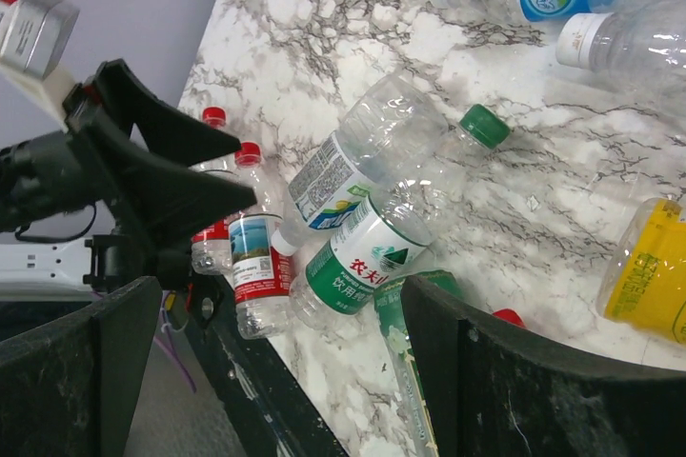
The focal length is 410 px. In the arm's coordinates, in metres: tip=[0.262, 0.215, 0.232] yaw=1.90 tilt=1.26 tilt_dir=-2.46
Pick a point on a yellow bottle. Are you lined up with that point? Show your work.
Yellow bottle: at (649, 288)
Going straight down, the gripper lands at: (511, 300)
Gap right in the picture ≈ 0.086 m
Gap up in the picture ≈ -0.001 m
Picture right, in the arm's axes = (cos(yaw), sin(yaw)) = (cos(1.90), sin(1.90)) = (-0.323, 0.946)
Picture up, in the arm's axes = (-sin(yaw), cos(yaw)) = (-0.946, -0.323)
Move = gap right × picture right + gap up × picture up = 0.086 × (-0.323, 0.946) + (-0.001) × (-0.946, -0.323) = (-0.027, 0.082) m
New position = tip + move = (0.262, 0.215) + (-0.027, 0.082) = (0.235, 0.297) m
Distance to move = √((-0.027)² + 0.082²) = 0.086 m
Lined up (within 0.02 m)? 0.086 ≥ 0.02, so no
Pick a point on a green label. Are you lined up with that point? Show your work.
Green label: at (340, 289)
Going straight down, the gripper lands at: (511, 300)
Gap right in the picture ≈ -0.113 m
Gap up in the picture ≈ 0.013 m
Picture right, in the arm's axes = (cos(yaw), sin(yaw)) = (cos(1.90), sin(1.90)) = (-0.323, 0.946)
Picture up, in the arm's axes = (-sin(yaw), cos(yaw)) = (-0.946, -0.323)
Move = gap right × picture right + gap up × picture up = -0.113 × (-0.323, 0.946) + 0.013 × (-0.946, -0.323) = (0.024, -0.111) m
New position = tip + move = (0.262, 0.215) + (0.024, -0.111) = (0.286, 0.104) m
Distance to move = √(0.024² + (-0.111)²) = 0.114 m
Lined up (within 0.02 m)? 0.114 ≥ 0.02, so no
